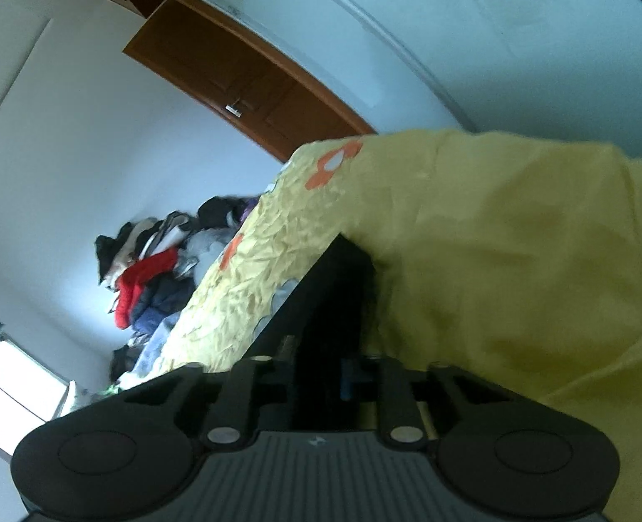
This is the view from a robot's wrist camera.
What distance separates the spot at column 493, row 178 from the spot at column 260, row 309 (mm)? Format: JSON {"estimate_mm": 231}
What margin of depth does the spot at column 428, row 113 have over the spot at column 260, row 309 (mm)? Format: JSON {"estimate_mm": 470}
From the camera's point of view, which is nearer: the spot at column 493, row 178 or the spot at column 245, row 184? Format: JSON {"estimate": "spot at column 493, row 178"}
